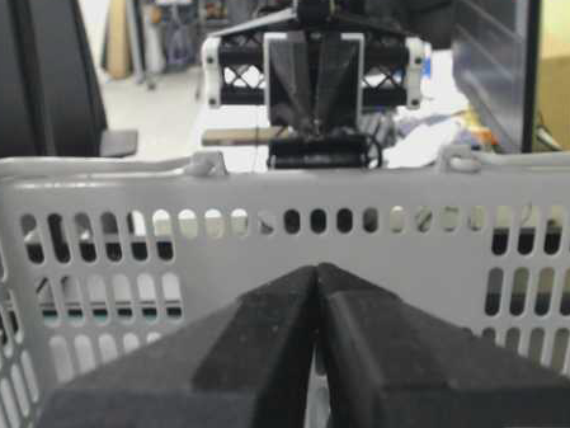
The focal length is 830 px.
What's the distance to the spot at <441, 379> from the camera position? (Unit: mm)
88 mm
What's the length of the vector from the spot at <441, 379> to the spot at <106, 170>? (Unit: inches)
15.9 in
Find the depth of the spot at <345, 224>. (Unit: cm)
49.2 cm
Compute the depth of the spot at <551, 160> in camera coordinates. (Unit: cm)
46.6 cm
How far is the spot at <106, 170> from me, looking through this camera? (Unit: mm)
472 mm
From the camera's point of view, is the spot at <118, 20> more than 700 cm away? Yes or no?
no
